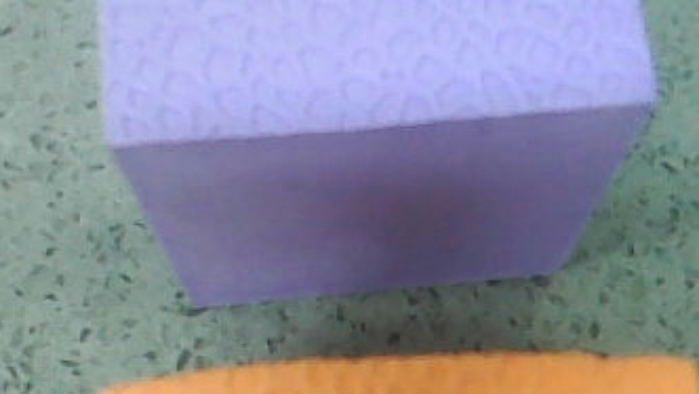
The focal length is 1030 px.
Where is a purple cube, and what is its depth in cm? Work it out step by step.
Position in the image: (380, 70)
Endpoints: (103, 87), (652, 62)
Apparent span = √((652 − 103)² + (87 − 62)²) = 550 px
Real span ≈ 5.9 cm
Distance from the camera = focal length × real span ÷ apparent span = 1030 × 5.9 ÷ 550 = 11.0 cm
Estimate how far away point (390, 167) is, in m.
0.120
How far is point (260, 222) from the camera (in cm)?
13.2
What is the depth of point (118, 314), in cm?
16.4
